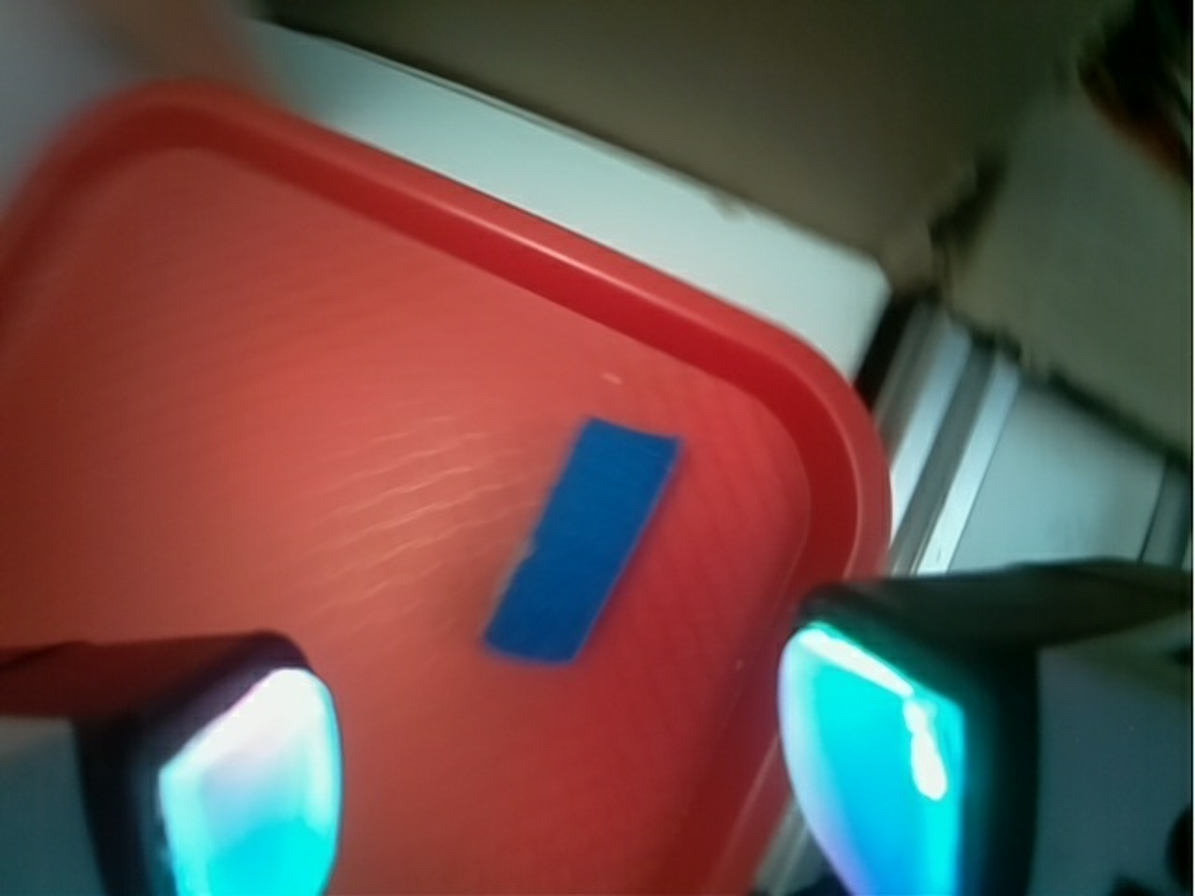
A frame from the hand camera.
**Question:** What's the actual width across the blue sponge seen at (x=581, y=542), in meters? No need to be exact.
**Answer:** 0.03 m

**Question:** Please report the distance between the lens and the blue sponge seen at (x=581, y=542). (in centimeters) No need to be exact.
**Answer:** 17 cm

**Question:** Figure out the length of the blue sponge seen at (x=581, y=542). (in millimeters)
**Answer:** 70 mm

